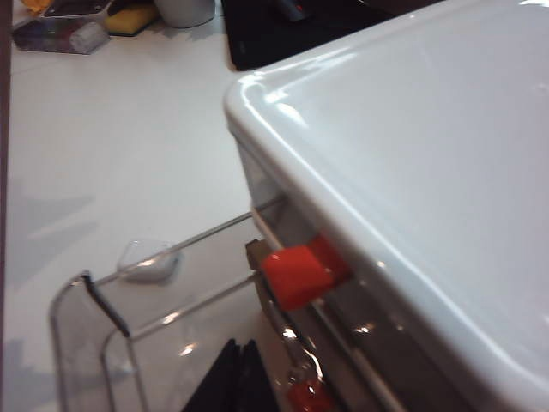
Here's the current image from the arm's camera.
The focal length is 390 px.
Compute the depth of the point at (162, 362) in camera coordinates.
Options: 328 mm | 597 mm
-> 328 mm
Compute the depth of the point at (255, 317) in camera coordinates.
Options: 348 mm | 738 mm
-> 348 mm
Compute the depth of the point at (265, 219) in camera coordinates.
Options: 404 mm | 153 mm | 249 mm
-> 153 mm
